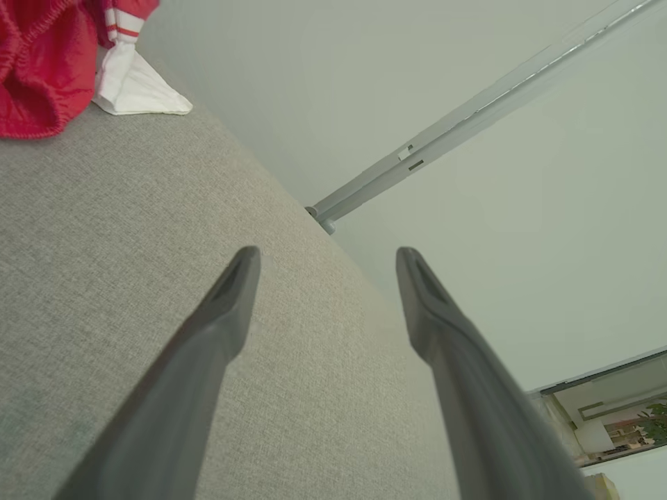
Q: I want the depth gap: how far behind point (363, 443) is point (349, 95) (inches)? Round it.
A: ~14 inches
